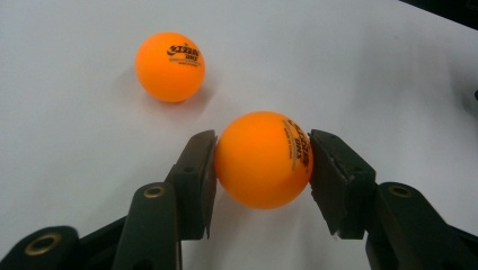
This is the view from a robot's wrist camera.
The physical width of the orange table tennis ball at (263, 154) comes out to 3.3 cm.
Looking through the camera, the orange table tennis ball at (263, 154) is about 7.4 cm away.
